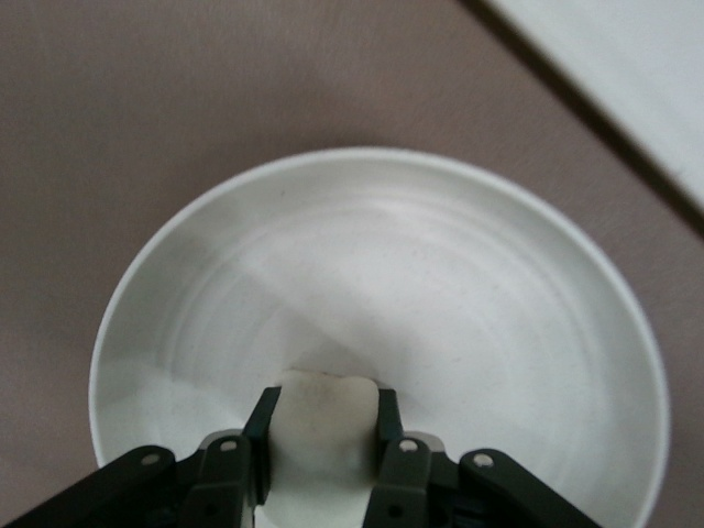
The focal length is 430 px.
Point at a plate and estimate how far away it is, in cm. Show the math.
Location: (407, 270)
Endpoints: (115, 290), (659, 358)
Size in the image = √((659 − 115)² + (358 − 290)²) = 548 px
True size ≈ 18.2 cm
Distance from the camera = focal length × true size / size in the image = 430 × 18.2 / 548 = 14.3 cm
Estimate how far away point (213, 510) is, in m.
0.085
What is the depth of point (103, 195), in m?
0.160
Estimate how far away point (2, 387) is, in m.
0.182
